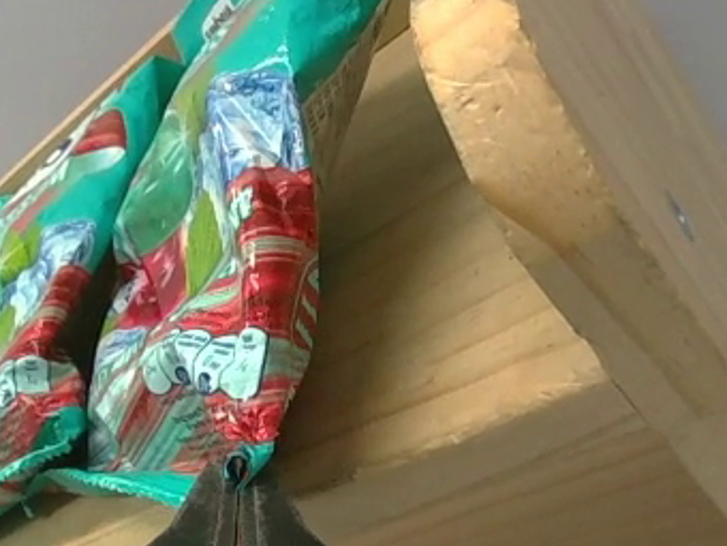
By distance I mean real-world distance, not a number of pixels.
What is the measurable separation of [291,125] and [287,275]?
1.05 inches

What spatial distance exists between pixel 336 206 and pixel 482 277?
6.9cm

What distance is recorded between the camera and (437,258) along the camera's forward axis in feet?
0.59

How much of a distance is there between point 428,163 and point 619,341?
0.309 ft

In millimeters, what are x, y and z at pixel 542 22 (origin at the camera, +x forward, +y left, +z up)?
(127, -25, 35)

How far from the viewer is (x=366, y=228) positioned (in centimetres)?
20.7

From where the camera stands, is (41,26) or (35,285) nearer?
(35,285)

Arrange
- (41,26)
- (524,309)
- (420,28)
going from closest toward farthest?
(420,28) → (524,309) → (41,26)

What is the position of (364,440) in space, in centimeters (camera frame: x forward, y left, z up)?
(15.4, 0.0, -3.1)

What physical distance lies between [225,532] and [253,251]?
0.05 metres

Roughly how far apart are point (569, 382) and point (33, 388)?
12.7 centimetres

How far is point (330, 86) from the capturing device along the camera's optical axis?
0.528 feet

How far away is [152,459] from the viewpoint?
0.17 m

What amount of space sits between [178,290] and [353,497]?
0.06 meters

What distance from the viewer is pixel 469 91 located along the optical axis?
4.64 inches

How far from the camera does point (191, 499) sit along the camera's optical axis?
11.6 centimetres

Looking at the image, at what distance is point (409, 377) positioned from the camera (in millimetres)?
158

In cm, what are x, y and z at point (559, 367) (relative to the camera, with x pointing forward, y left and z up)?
(13.7, -3.0, -1.5)

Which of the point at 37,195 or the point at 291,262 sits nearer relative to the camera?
the point at 291,262

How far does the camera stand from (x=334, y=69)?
160mm

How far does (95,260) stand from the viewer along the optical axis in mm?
218

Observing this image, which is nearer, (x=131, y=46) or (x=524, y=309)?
(x=524, y=309)

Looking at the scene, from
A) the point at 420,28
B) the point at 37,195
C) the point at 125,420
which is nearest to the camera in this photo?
the point at 420,28
